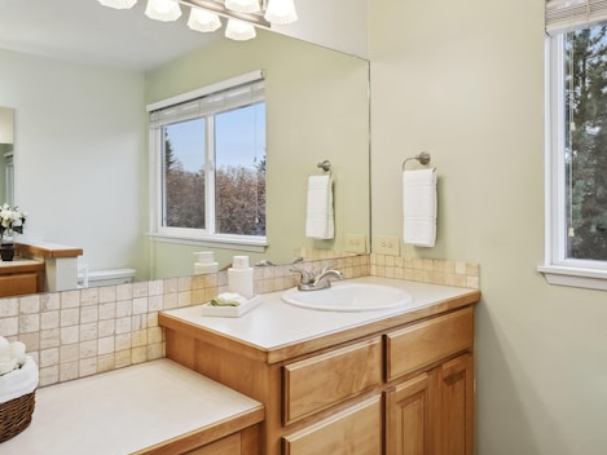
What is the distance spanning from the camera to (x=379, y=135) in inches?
88.9

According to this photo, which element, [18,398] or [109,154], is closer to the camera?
[18,398]

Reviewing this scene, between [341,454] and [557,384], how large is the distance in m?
0.91

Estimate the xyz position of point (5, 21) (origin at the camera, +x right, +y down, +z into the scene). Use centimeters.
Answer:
(-85, -59, 136)

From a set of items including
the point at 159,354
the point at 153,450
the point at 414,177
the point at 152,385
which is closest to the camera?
the point at 153,450

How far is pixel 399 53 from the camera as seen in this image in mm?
2164

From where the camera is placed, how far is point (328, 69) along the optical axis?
86.7 inches

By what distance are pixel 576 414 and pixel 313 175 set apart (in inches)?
56.4

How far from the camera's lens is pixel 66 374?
53.9 inches

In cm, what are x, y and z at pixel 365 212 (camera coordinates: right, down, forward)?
(31, -7, 232)

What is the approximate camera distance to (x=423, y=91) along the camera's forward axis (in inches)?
81.3

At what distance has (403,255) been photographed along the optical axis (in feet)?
7.22

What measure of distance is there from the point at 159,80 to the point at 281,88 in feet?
1.84

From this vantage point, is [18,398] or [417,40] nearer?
[18,398]

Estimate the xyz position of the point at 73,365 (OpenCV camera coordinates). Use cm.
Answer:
(-66, 40, 138)

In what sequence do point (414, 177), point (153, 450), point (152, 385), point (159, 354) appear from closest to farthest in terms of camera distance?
point (153, 450)
point (152, 385)
point (159, 354)
point (414, 177)

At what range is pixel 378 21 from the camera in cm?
226

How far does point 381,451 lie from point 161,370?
733mm

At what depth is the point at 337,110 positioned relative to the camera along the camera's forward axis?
7.44 ft

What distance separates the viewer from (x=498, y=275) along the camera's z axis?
186 cm

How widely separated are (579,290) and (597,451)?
1.87 feet

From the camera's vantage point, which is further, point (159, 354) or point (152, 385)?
point (159, 354)

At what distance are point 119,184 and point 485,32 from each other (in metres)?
1.53
